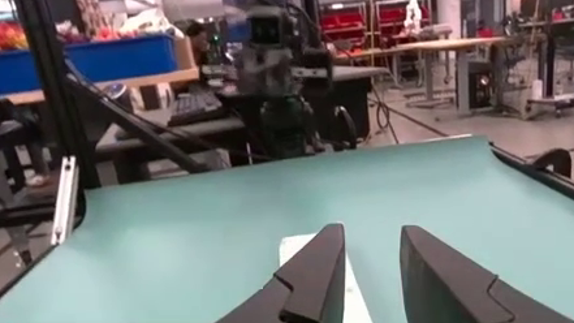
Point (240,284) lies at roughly 42.9 cm from the camera.
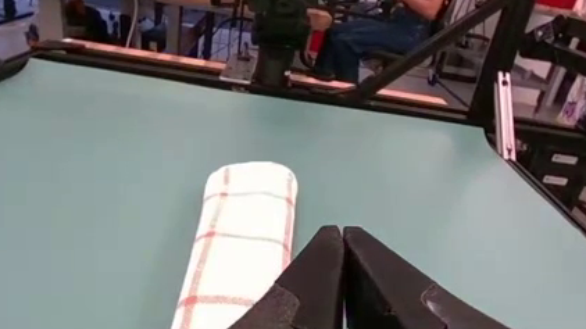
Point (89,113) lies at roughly 57.0 cm from the camera.
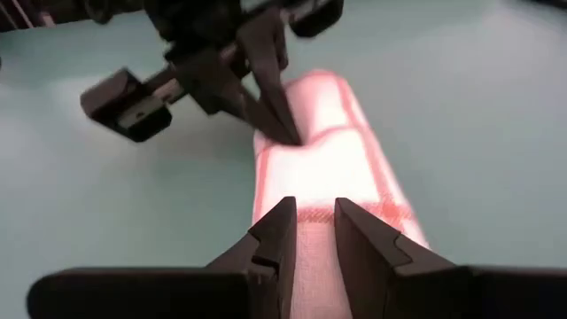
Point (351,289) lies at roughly 8.9 cm from the camera.
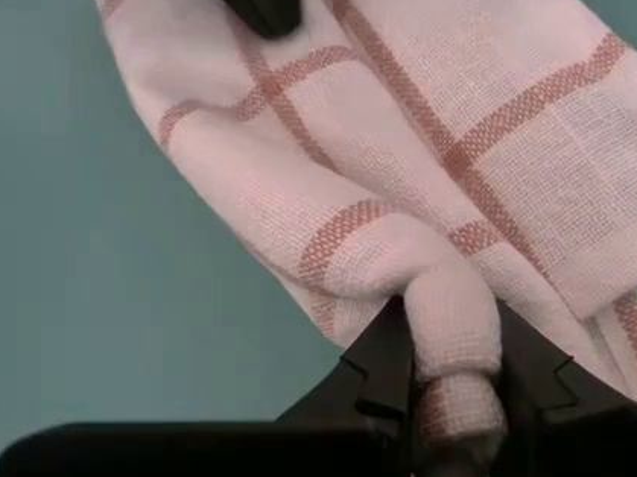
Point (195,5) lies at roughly 15.3 cm from the camera.
